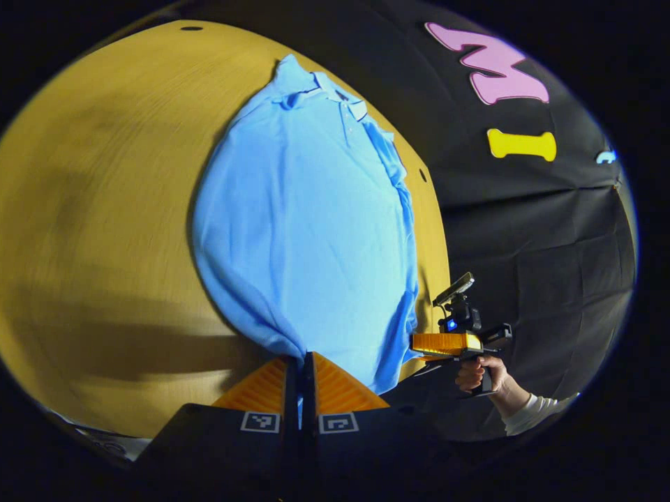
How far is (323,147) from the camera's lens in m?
0.25

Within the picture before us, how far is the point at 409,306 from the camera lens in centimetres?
32.0

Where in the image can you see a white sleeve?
(537, 411)

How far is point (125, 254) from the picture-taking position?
82 mm

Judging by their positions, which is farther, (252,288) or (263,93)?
(263,93)

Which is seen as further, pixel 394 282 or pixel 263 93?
pixel 394 282

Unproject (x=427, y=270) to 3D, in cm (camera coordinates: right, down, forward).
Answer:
(21.5, 4.8, 48.4)

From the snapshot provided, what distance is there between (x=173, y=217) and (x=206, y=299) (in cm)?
6.2

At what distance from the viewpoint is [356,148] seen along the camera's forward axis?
332mm

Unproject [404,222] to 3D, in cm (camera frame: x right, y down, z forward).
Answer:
(12.9, -6.0, 39.6)

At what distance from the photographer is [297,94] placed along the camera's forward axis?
0.704 ft

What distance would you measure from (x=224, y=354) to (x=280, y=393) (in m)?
0.06

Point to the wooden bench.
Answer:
(101, 230)

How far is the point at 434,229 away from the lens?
2.061 feet

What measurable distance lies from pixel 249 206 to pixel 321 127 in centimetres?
20.2

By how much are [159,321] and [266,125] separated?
216mm

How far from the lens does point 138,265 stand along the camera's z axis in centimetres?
8.8

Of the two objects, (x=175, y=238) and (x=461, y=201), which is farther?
(x=461, y=201)

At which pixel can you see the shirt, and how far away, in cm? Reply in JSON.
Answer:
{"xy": [303, 223], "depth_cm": 19.5}

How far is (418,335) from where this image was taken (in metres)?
0.33
